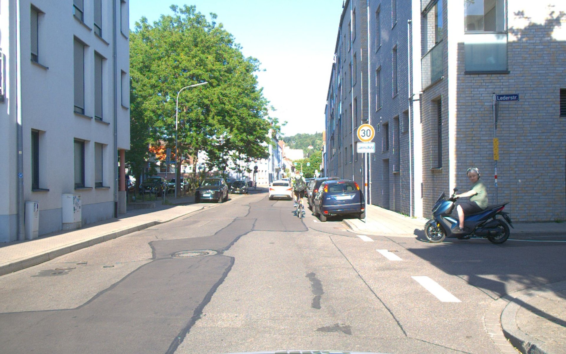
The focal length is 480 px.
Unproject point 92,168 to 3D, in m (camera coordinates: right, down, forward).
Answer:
(-6.83, -0.21, 16.63)

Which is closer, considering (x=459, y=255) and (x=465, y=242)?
(x=459, y=255)

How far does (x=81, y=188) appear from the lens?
15.6 m

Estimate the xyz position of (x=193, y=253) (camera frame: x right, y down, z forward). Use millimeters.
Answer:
(-1810, 1448, 9117)

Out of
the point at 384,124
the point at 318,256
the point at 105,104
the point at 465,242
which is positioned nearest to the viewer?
the point at 318,256

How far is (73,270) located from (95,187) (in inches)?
382

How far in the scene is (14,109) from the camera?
1158cm

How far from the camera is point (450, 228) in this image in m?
11.1

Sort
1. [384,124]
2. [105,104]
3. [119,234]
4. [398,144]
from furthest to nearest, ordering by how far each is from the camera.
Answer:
[384,124] > [398,144] > [105,104] > [119,234]

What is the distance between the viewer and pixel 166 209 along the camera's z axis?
2425cm

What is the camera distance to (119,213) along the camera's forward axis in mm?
19959

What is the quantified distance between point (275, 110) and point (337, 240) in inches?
1465

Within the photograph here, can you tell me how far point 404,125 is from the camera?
62.2 ft

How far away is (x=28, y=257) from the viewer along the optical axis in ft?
30.1

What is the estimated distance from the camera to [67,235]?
12.0 metres

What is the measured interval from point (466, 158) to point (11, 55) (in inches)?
484

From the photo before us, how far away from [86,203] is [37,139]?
348 centimetres

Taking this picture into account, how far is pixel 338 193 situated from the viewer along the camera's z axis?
1746 centimetres

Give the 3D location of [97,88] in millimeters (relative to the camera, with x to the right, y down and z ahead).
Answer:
(-7081, -3045, 17682)

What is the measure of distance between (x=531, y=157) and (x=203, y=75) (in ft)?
101

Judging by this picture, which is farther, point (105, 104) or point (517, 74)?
point (105, 104)

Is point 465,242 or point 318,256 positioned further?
point 465,242

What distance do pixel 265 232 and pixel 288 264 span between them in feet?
16.5
